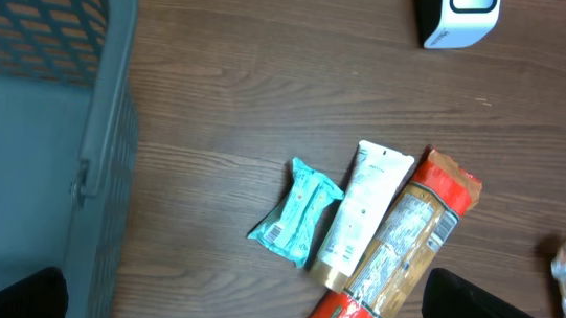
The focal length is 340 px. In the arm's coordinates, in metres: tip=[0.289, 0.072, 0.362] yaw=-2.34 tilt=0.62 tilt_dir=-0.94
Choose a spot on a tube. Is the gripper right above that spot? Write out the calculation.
Tube: pixel (383, 164)
Going straight down, the gripper lands at: (207, 232)
Offset right in the picture ≈ 0.238 m
Offset up in the picture ≈ 0.092 m
Picture right, in the arm's axes = (cos(yaw), sin(yaw)) = (cos(-2.34), sin(-2.34)) = (-0.696, -0.718)
Picture up, in the arm's axes = (-sin(yaw), cos(yaw)) = (0.718, -0.696)
Move = offset right × picture right + offset up × picture up = 0.238 × (-0.696, -0.718) + 0.092 × (0.718, -0.696) = (-0.100, -0.235) m
Target = tip + move = (0.289, 0.072) + (-0.100, -0.235) = (0.189, -0.163) m
Distance to move = √((-0.100)² + (-0.235)²) = 0.255 m
Lined up (within 0.02 m)? 0.255 ≥ 0.02, so no
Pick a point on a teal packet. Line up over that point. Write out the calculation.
Teal packet: pixel (284, 232)
Going straight down, the gripper lands at: (207, 232)
Offset right in the picture ≈ 0.098 m
Offset up in the picture ≈ 0.001 m
Picture right, in the arm's axes = (cos(yaw), sin(yaw)) = (cos(-2.34), sin(-2.34)) = (-0.696, -0.718)
Picture up, in the arm's axes = (-sin(yaw), cos(yaw)) = (0.718, -0.696)
Move = offset right × picture right + offset up × picture up = 0.098 × (-0.696, -0.718) + 0.001 × (0.718, -0.696) = (-0.067, -0.071) m
Target = tip + move = (0.289, 0.072) + (-0.067, -0.071) = (0.222, 0.001) m
Distance to move = √((-0.067)² + (-0.071)²) = 0.098 m
Lined up to begin with (within 0.02 m)? 0.098 ≥ 0.02, so no
